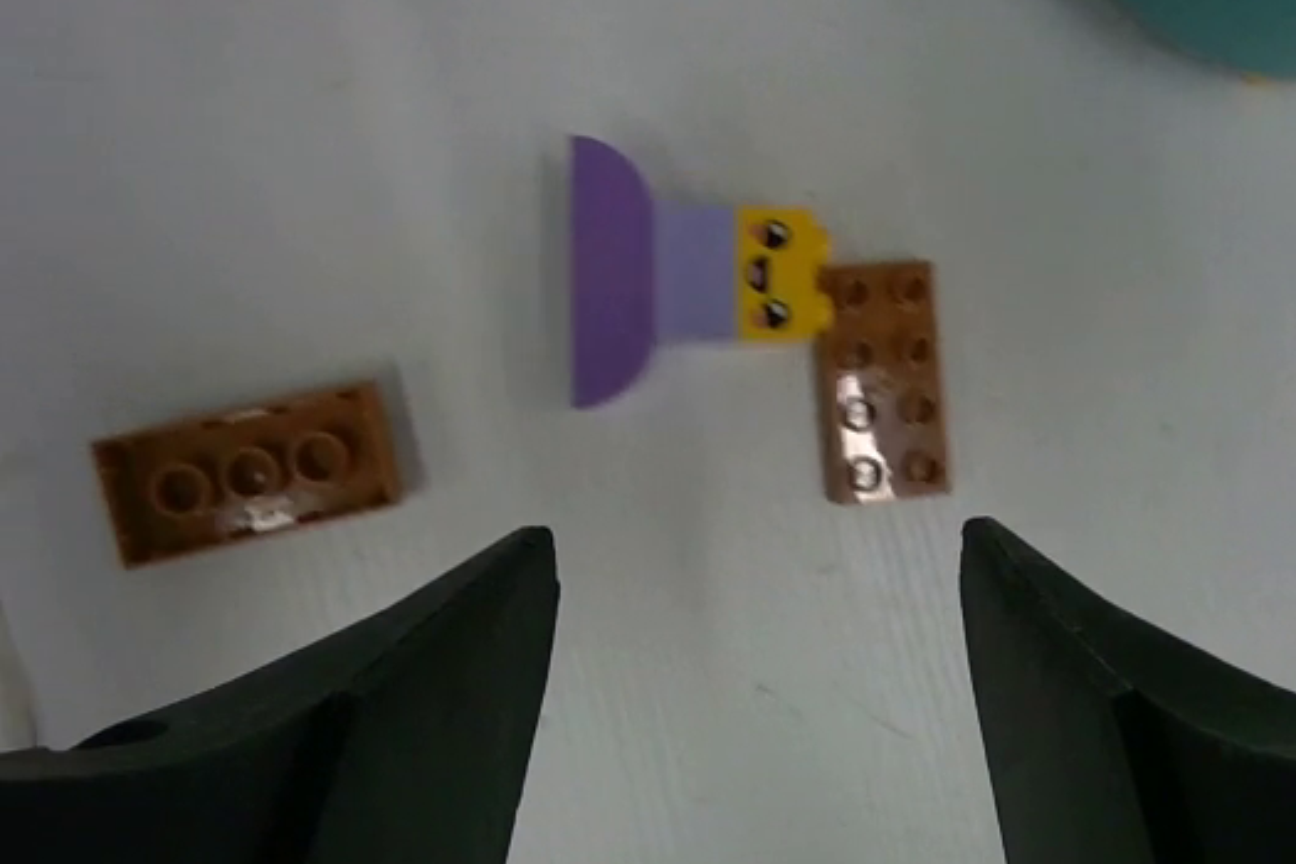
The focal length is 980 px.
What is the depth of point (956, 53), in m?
0.27
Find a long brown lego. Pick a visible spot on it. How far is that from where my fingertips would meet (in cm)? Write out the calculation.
Where the fingertips would meet: pixel (758, 545), depth ≈ 14.9 cm
Long brown lego: pixel (198, 485), depth ≈ 23.2 cm
Forward = object depth - fingertip depth = 23.2 - 14.9 = 8.3 cm
Right of the fingertips ≈ -13.7 cm
Down from the fingertips ≈ -0.3 cm
Total distance = √(forward² + right² + down²) = √(8.3² + (-13.7)² + (-0.3)²) = 16.0 cm
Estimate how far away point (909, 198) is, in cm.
27.0
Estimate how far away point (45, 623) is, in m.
0.24
